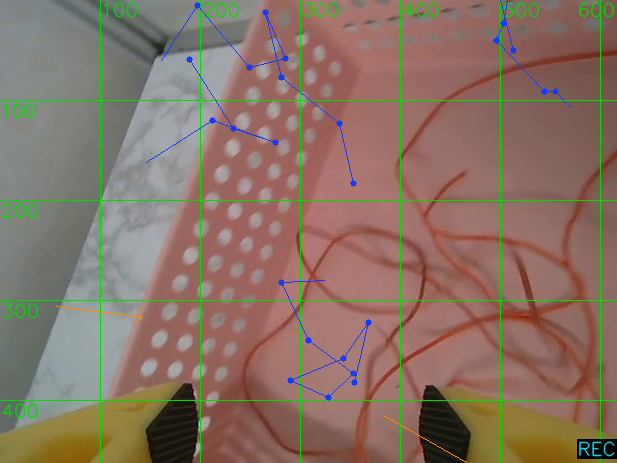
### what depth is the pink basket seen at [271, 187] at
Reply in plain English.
The pink basket seen at [271, 187] sits about 25.3 cm away.

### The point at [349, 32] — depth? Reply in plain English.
It's about 25.0 cm away.

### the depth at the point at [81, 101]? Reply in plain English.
That's 48.9 cm.

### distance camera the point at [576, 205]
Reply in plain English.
18.3 cm from the camera.

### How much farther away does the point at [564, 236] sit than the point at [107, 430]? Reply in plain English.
The point at [564, 236] sits 11.3 cm further back.

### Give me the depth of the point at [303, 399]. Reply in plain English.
Roughly 23.9 cm.

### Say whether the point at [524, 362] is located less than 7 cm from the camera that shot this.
No

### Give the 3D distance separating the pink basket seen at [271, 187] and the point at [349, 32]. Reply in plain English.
My estimate is 9.8 cm.

